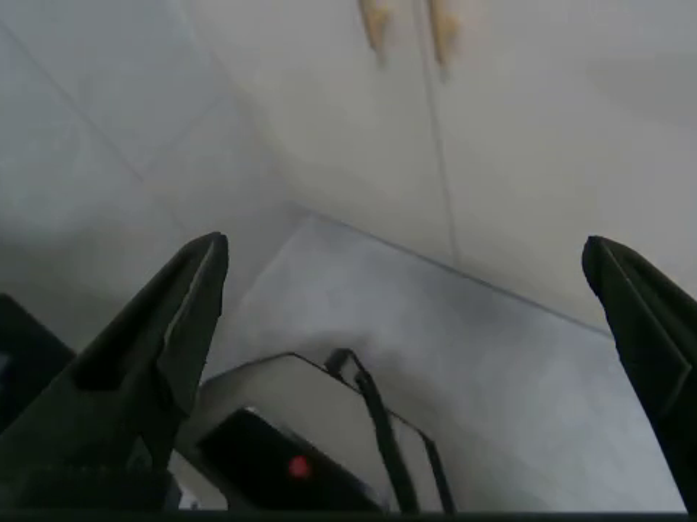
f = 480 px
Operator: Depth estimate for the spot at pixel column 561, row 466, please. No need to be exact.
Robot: 29 inches, roughly.
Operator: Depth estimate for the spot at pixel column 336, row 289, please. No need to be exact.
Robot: 41 inches, roughly.
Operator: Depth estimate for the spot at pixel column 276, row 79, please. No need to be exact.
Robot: 25 inches, roughly.
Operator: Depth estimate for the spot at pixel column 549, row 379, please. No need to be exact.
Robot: 31 inches, roughly.
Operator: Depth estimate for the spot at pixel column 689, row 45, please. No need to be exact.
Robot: 12 inches, roughly.
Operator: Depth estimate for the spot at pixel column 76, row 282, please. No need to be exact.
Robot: 30 inches, roughly.
